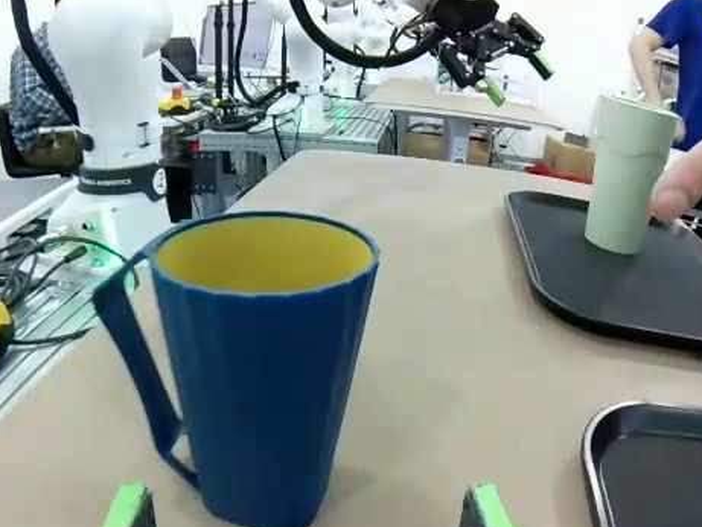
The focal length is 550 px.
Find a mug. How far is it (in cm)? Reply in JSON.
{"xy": [261, 369], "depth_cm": 17.0}
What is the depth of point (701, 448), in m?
0.26
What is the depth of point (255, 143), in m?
1.68
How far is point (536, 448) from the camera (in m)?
0.27
